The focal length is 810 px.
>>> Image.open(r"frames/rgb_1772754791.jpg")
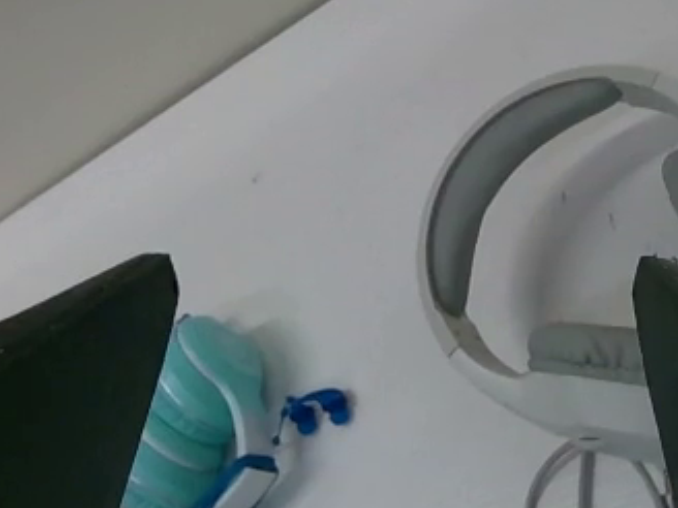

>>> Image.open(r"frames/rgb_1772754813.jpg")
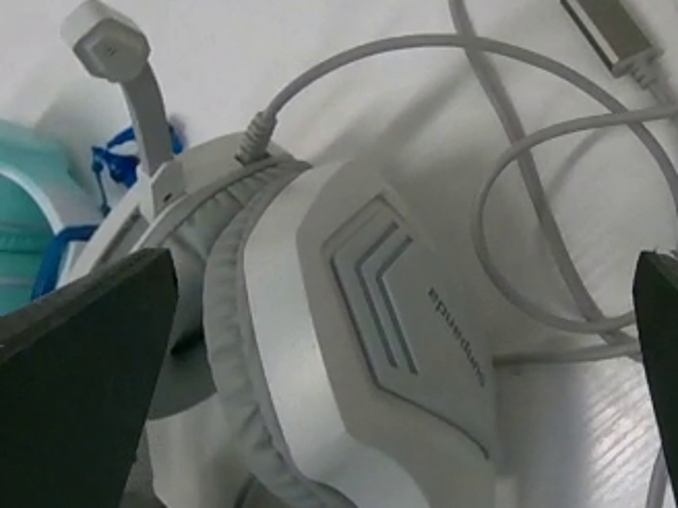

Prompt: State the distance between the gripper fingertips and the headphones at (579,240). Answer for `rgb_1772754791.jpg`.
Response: 34.0 cm

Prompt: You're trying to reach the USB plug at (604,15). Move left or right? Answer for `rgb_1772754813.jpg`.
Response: right

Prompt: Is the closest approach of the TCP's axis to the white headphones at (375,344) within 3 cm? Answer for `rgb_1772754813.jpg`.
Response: no

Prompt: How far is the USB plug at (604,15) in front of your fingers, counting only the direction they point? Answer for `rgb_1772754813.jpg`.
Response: 14.1 cm

